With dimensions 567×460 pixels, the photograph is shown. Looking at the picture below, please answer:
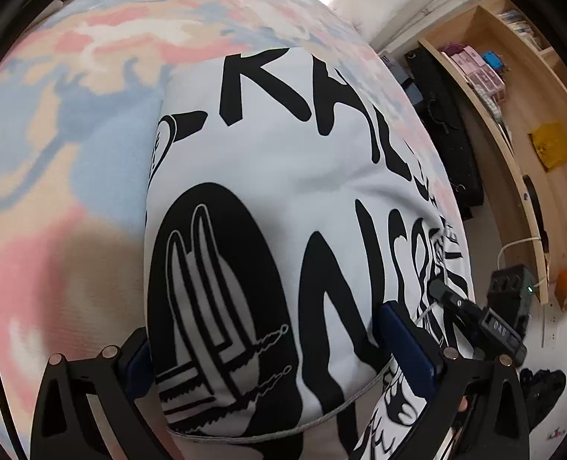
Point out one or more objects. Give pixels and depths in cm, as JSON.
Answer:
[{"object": "black bag", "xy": [444, 134], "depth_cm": 66.0}]

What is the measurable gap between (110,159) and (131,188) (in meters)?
0.027

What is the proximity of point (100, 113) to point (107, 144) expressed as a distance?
0.096 ft

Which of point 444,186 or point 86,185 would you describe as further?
point 444,186

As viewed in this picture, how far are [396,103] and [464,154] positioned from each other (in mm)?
414

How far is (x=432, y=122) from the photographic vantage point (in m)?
0.694

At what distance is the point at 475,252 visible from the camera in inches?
30.30

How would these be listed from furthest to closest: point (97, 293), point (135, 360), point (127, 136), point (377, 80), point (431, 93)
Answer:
point (431, 93)
point (377, 80)
point (127, 136)
point (97, 293)
point (135, 360)

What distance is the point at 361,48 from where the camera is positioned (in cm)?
50.0

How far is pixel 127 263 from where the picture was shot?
100 millimetres

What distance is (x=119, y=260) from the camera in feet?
0.321

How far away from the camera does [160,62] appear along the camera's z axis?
0.130 meters

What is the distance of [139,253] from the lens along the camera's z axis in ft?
0.348

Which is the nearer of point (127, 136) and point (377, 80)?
point (127, 136)

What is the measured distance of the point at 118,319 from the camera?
3.48 inches

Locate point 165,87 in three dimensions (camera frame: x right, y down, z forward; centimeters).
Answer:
(-9.0, -11.1, 13.5)

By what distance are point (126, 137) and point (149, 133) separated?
0.017m

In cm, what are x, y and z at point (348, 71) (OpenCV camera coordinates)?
(12.6, -31.0, 35.7)
